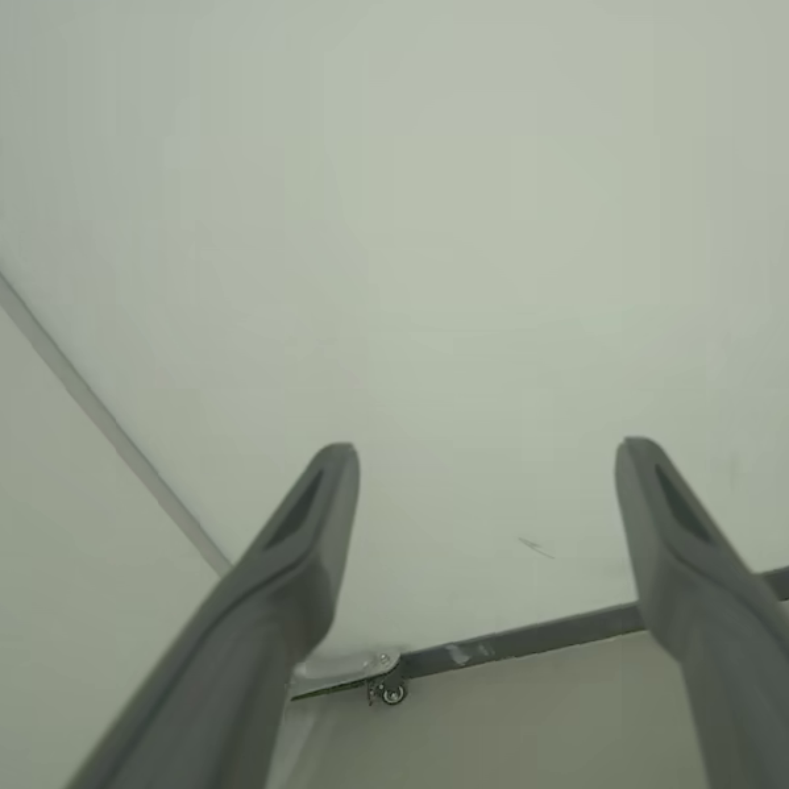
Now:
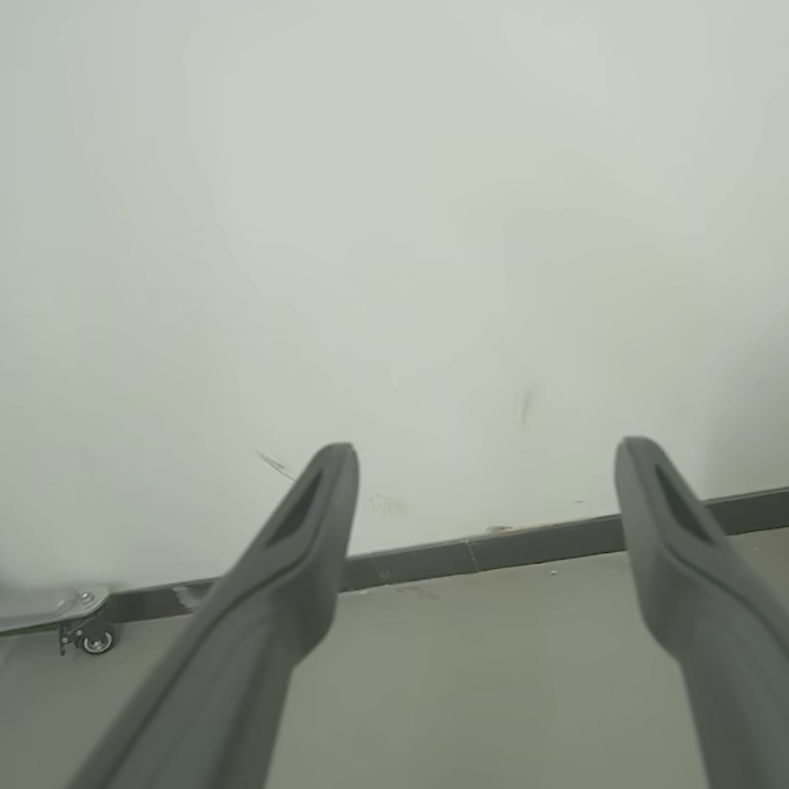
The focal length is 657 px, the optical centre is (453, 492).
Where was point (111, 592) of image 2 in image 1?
[401, 653]
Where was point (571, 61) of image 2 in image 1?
[734, 235]
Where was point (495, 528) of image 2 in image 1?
hidden
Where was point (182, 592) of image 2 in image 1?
[453, 649]
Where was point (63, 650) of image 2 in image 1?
[370, 701]
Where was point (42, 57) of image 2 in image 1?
[368, 293]
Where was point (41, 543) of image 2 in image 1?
[348, 619]
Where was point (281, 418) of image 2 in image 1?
[529, 508]
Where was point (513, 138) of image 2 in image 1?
[695, 292]
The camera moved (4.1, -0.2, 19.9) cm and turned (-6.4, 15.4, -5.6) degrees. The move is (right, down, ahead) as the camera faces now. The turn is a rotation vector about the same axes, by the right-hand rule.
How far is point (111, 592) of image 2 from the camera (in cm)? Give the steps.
In image 1: (401, 653)
Lens distortion: small
Without the rotation = (401, 653) rotated by (6.4, -15.4, 5.6) degrees = (205, 569)
Shift in x = 205 - 111 = 94 px
Pixels from centre = 205 - 453 = -248 px
Depth = (focal length * move right - pixels from centre * move ahead) / shift = (657 * 4.1 - (-248) * 19.9) / 94 = (2693.7 - (-4935.2)) / 94 = 7628.9 / 94 = 81.2 cm
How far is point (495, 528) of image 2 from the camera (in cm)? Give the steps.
In image 1: hidden, so can't triangulate
Estimated depth ≈ 71.2 cm
